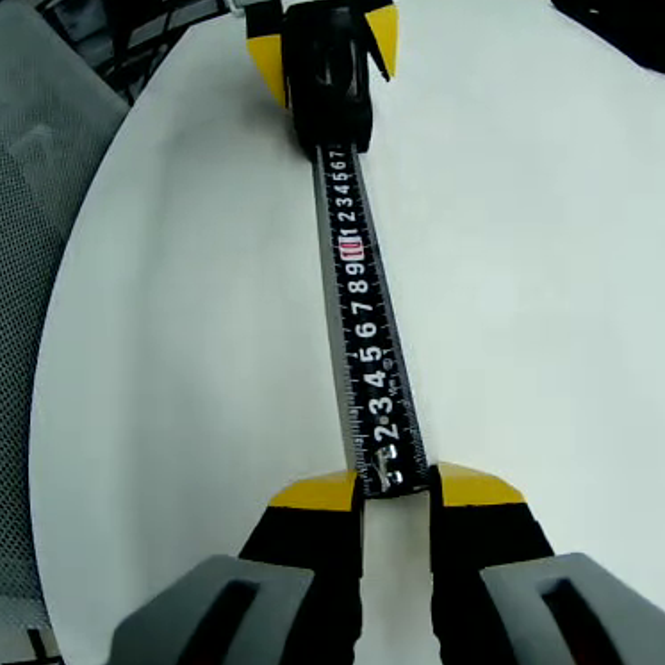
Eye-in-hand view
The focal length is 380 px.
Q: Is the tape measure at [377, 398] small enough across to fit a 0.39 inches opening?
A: No.
